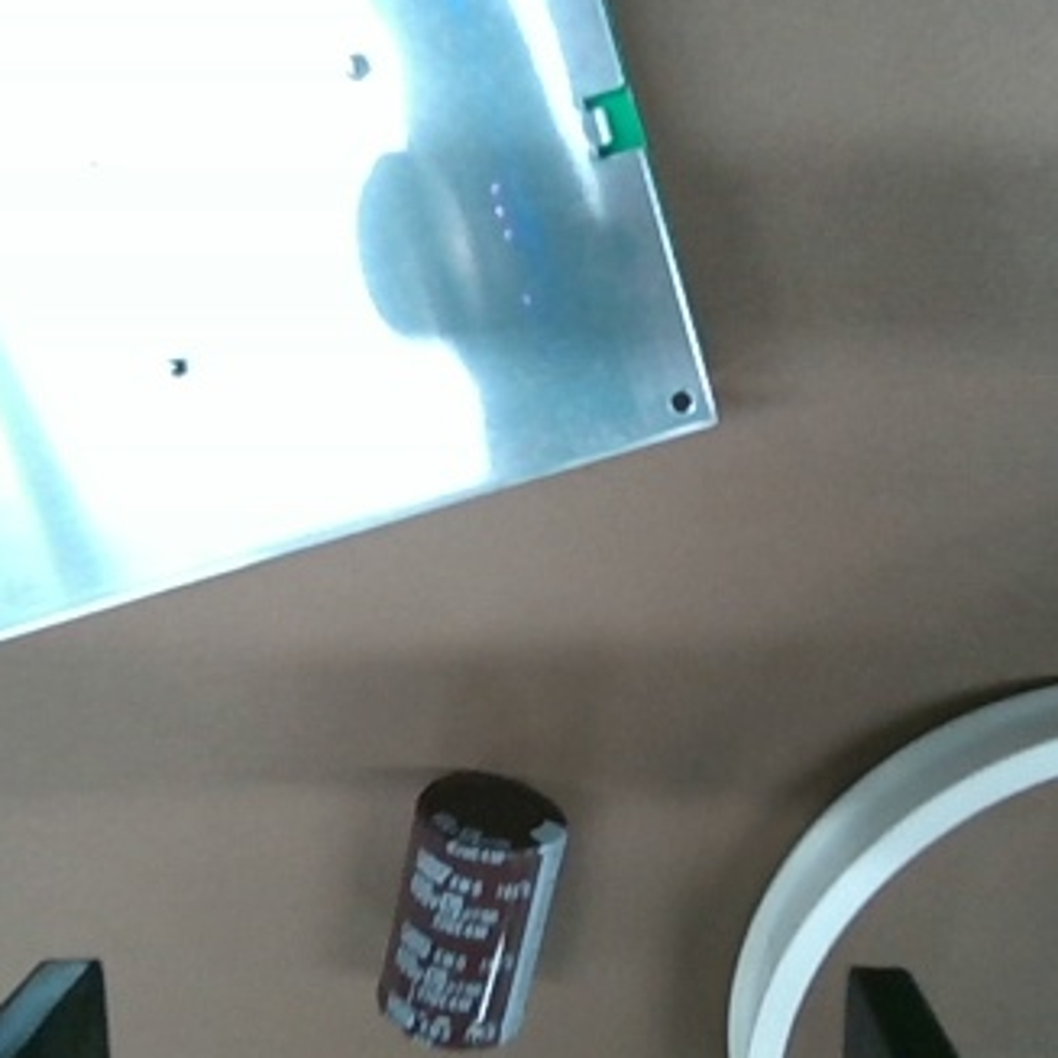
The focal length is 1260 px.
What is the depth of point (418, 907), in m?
0.238
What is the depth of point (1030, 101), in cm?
22.0
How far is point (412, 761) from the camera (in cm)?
25.7
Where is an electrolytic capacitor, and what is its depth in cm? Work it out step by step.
Location: (477, 914)
Opposite edges: (441, 1049), (502, 778)
Span in the image = √((502 − 441)² + (1049 − 778)²) = 278 px
Physical span ≈ 5.3 cm
Depth = focal length × physical span ÷ span in the image = 1260 × 5.3 ÷ 278 = 24.0 cm
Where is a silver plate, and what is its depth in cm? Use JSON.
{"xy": [205, 224], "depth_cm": 19.0}
